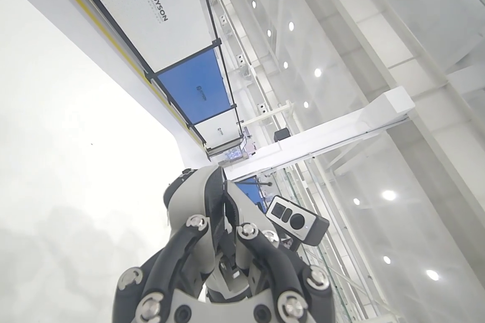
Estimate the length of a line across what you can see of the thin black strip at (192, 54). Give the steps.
Actual span ≈ 79.9 cm
Edges: (150, 77), (220, 40)
Span in pixels = √((220 − 150)² + (77 − 40)²) = 79 px
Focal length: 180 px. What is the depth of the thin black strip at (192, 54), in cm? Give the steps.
Depth = focal length × actual span / span in pixels = 180 × 79.9 / 79 = 182.1 cm
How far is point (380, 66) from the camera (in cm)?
266.0
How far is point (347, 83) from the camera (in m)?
3.221
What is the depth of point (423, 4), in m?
2.312
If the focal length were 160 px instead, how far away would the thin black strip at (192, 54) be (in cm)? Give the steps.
Depth = focal length × actual span / span in pixels = 160 × 79.9 / 79 = 161.8 cm
